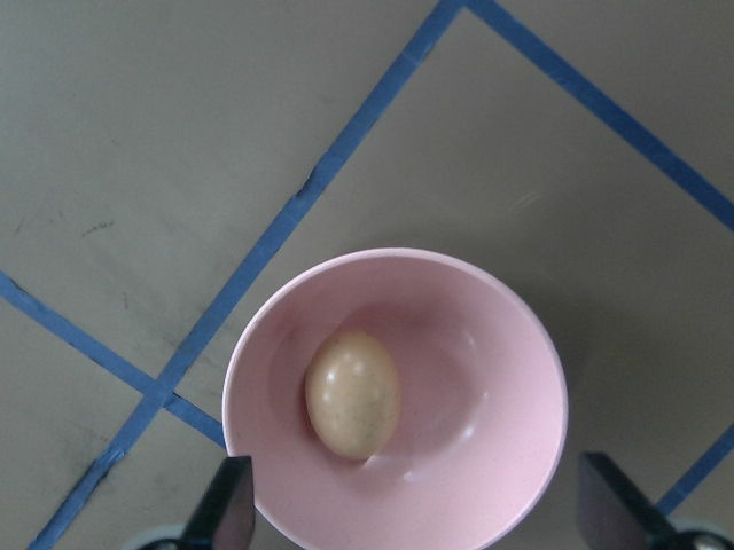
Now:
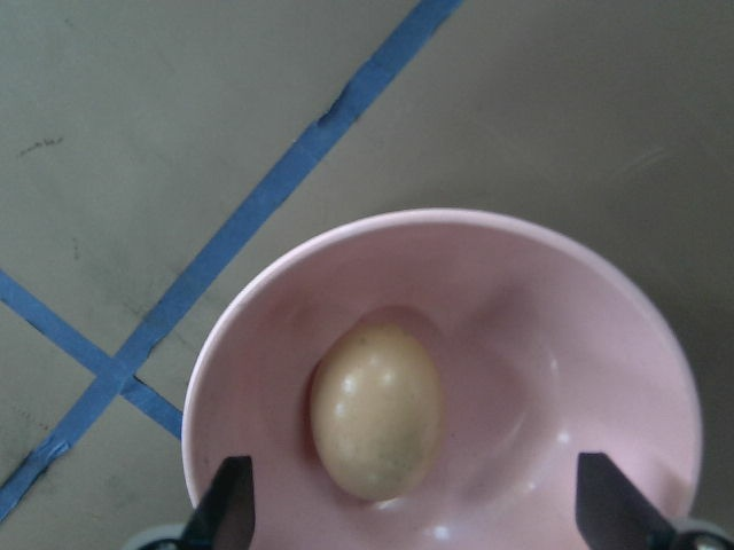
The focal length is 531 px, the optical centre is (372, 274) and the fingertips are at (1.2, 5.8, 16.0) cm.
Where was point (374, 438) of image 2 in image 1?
[352, 413]
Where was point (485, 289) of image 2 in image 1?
[421, 299]
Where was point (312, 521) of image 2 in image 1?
[315, 485]
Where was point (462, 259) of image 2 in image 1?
[402, 280]
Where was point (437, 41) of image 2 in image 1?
[373, 136]
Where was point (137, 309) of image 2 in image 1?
[173, 341]
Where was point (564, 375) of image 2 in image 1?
[481, 355]
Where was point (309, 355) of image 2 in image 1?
[302, 359]
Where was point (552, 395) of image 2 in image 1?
[475, 369]
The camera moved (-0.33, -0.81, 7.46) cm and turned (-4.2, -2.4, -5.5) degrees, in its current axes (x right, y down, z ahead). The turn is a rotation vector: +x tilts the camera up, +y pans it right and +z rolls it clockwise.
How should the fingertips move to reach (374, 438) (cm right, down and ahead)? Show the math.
Same point in image 1: (352, 413)
Lens distortion: small
Corrected for the turn = (352, 413) rotated by (4.2, 2.4, 5.5) degrees = (363, 371)
Parallax in y = 371 - 438 = -67 px
Pixels from centre = 371 - 274 = 97 px
Depth = (focal length * move down - pixels from centre * move ahead) / parallax = (531 * (-0.81) - 97 * 7.46) / (-67) = (-430.11 - 723.62) / (-67) = -1153.73 / (-67) = 17.2 cm
Right of the camera = (x - centre x) * depth / focal length = (374 - 372) * 17.2 / 531 = 0.1 cm
Down from the camera = (y - centre y) * depth / focal length = (438 - 274) * 17.2 / 531 = 5.3 cm
From the fingertips = (right, down, depth) - fingertips = (0.1, 5.3, 17.2) - (1.2, 5.8, 16.0) = (-1.1, -0.5, 1.2) cm
Is that point where the fingertips would close? maybe
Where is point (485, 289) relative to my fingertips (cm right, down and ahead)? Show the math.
Same point in image 1: (421, 299)
Lens distortion: small
Corrected for the turn = (421, 299) rotated by (4.2, 2.4, 5.5) degrees = (443, 266)
Parallax in x = 443 - 485 = -42 px
Pixels from centre = 443 - 372 = 71 px
Depth = (focal length * move right - pixels from centre * move ahead) / parallax = (531 * (-0.33) - 71 * 7.46) / (-42) = (-175.23 - 529.66) / (-42) = -704.89 / (-42) = 16.8 cm
Right of the camera = (x - centre x) * depth / focal length = (485 - 372) * 16.8 / 531 = 3.6 cm
Down from the camera = (y - centre y) * depth / focal length = (289 - 274) * 16.8 / 531 = 0.5 cm
From the fingertips = (right, down, depth) - fingertips = (3.6, 0.5, 16.8) - (1.2, 5.8, 16.0) = (2.4, -5.3, 0.8) cm
Is that point where the fingertips would close? no
